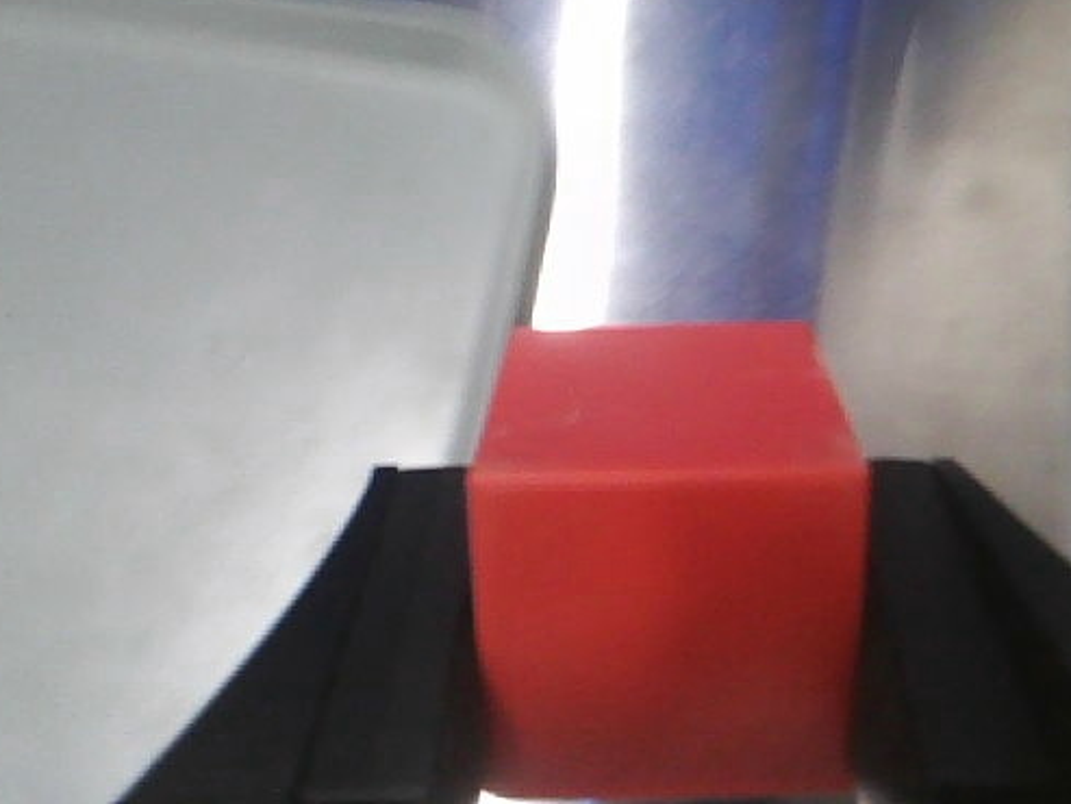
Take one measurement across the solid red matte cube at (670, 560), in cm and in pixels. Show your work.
Physical size ≈ 3.3 cm
Edge pixels: (474, 560), (863, 560)
Size in the image = 863 - 474 = 389 px
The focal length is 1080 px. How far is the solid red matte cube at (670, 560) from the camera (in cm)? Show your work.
Distance = focal length × physical size / size in the image = 1080 × 3.3 / 389 = 9.2 cm
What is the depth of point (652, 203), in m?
0.275
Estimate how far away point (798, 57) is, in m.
0.292
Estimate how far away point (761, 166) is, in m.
0.280
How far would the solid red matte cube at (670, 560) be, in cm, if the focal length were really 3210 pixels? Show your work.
Distance = focal length × physical size / size in the image = 3210 × 3.3 / 389 = 27.2 cm
